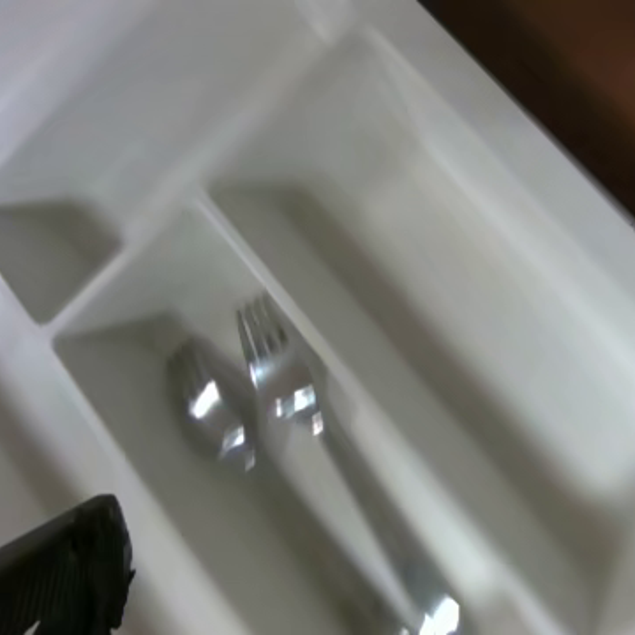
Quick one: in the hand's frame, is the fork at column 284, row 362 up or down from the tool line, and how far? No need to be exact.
down 7 cm
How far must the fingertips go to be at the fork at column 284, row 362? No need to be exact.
20 cm
